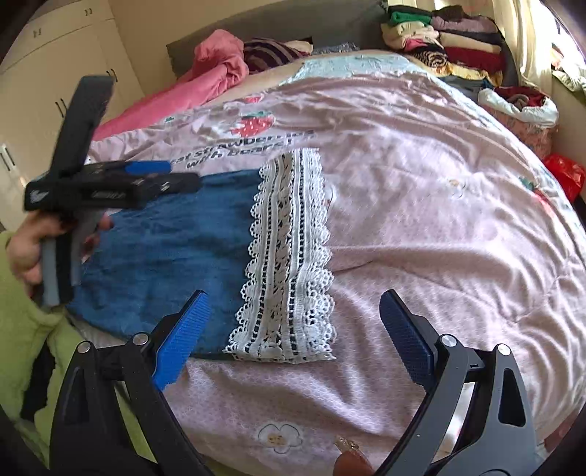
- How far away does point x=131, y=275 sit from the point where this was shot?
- Around 7.7 inches
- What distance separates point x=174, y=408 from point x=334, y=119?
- Around 16.1 inches
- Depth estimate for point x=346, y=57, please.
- Around 38.8 inches
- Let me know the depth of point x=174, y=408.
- Around 4.7 inches
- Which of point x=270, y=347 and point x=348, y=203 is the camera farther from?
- Point x=348, y=203
